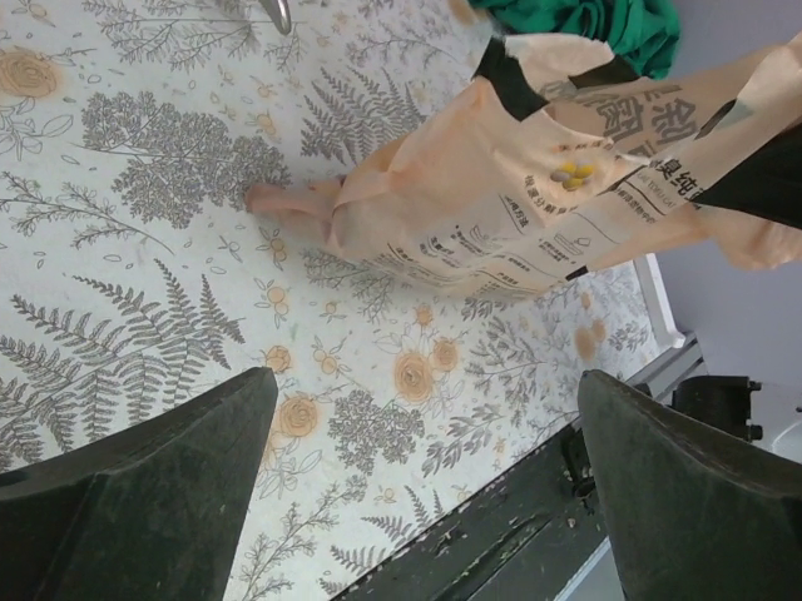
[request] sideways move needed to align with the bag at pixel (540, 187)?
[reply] Probably 5.1 cm to the right.
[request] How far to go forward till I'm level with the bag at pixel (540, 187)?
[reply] Roughly 12.1 cm.
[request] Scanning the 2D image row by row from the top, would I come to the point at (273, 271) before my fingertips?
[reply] Yes.
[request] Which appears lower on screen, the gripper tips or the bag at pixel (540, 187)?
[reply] The gripper tips are lower in the image.
